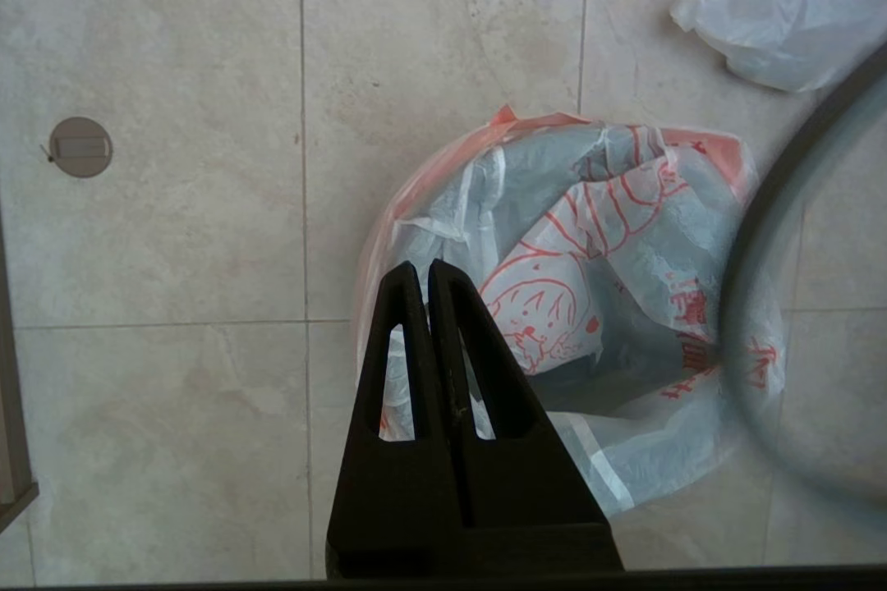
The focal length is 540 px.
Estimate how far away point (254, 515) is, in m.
0.62
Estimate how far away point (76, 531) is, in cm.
60.0
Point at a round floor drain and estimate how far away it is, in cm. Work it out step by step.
Position in the image: (81, 148)
Opposite edges: (50, 147), (111, 147)
Apparent size = 111 - 50 = 61 px
Actual size ≈ 5.9 cm
Distance = focal length * actual size / apparent size = 540 * 5.9 / 61 = 52.2 cm
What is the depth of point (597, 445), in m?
0.36
